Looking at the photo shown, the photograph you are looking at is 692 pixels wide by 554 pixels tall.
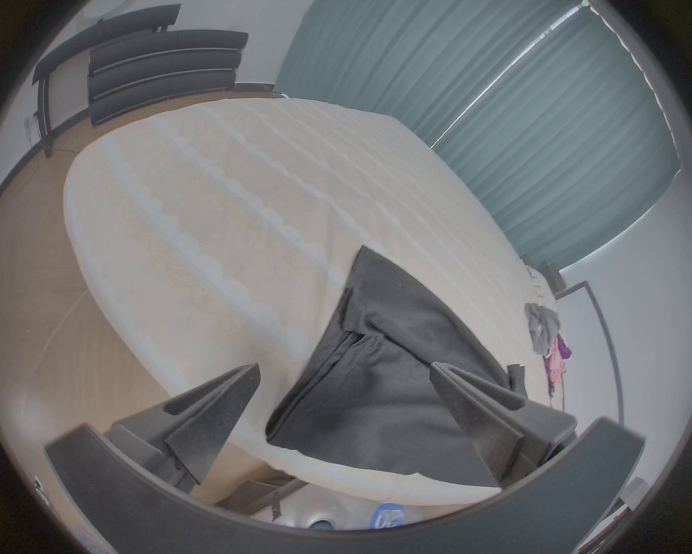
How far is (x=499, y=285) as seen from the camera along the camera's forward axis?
46.9 centimetres

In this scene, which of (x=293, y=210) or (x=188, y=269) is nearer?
(x=188, y=269)

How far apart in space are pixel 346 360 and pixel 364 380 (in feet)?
0.08

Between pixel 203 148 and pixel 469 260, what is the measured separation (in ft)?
1.77

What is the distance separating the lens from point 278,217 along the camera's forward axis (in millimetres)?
181

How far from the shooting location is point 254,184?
185 millimetres

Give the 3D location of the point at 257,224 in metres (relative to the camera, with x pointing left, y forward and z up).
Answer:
(0.084, 0.166, 0.049)

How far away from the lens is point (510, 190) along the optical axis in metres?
1.11

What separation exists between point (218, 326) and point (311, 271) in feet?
0.30

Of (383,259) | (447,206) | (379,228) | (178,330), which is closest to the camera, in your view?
(178,330)

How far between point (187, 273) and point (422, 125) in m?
1.73

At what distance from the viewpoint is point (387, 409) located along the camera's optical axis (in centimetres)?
14.1

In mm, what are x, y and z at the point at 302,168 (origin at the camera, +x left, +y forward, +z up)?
(62, 242, 155)

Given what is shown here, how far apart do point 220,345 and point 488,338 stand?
41.9 centimetres

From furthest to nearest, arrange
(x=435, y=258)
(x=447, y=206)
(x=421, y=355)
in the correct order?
1. (x=447, y=206)
2. (x=435, y=258)
3. (x=421, y=355)

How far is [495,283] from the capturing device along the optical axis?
0.46 m

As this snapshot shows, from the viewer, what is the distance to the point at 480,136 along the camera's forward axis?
38.97 inches

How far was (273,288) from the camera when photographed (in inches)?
5.86

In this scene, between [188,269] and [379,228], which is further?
[379,228]

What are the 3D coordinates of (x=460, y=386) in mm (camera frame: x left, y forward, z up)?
(-50, 66, -47)

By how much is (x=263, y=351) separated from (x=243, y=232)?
0.344ft

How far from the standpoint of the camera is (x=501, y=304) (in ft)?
1.37

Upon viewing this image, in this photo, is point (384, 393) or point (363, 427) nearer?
point (363, 427)
